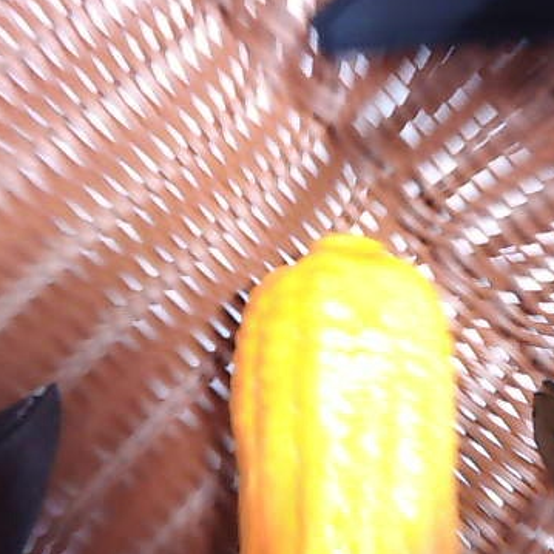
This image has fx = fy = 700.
Find: distance between gripper tips and the corn at (346,435). I need it in mm. Number only.
14
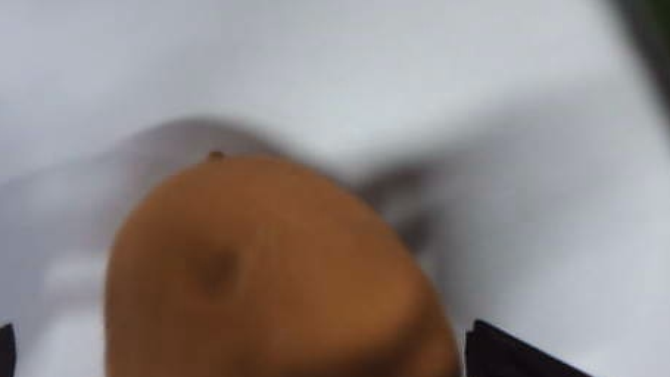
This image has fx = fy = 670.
Find: distance between gripper tips and the potato. I need it in mm. Number only.
29
